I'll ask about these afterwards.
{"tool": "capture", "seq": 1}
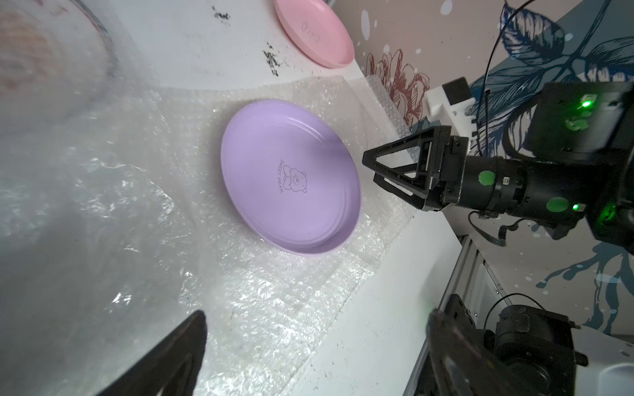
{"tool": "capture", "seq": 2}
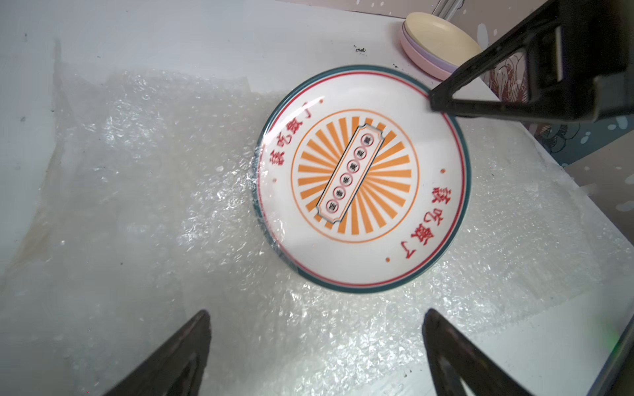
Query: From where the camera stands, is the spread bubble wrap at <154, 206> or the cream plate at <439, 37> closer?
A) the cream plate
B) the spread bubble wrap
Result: B) the spread bubble wrap
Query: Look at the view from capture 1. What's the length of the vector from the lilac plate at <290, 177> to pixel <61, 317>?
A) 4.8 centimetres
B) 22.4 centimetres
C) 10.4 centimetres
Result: B) 22.4 centimetres
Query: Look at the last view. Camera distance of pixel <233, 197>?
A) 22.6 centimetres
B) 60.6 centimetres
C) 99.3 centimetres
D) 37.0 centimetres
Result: A) 22.6 centimetres
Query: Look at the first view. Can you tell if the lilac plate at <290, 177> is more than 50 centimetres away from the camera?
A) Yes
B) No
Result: B) No
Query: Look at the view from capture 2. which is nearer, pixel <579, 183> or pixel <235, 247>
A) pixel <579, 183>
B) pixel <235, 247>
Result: B) pixel <235, 247>
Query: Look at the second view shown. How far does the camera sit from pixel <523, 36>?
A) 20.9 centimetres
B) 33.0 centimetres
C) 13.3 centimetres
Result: C) 13.3 centimetres
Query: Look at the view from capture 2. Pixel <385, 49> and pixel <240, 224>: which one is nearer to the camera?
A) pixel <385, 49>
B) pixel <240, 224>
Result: B) pixel <240, 224>
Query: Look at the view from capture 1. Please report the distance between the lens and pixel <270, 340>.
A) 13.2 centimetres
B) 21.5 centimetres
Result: B) 21.5 centimetres
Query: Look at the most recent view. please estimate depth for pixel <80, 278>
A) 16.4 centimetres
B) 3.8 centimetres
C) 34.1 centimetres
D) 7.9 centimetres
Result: A) 16.4 centimetres
